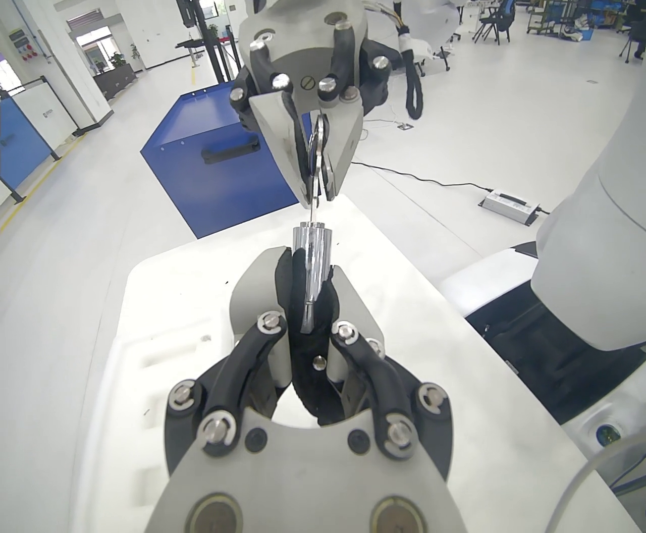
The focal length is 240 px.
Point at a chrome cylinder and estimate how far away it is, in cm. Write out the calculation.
Location: (313, 237)
Opposite edges: (309, 332), (312, 222)
Span in pixels = sqrt((312 - 309)**2 + (332 - 222)**2) = 110 px
Real span ~ 5.0 cm
Depth = focal length * real span / span in pixels = 240 * 5.0 / 110 = 10.9 cm
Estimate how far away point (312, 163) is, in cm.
11.1
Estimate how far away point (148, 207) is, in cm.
205.7
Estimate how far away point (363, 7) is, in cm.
11.6
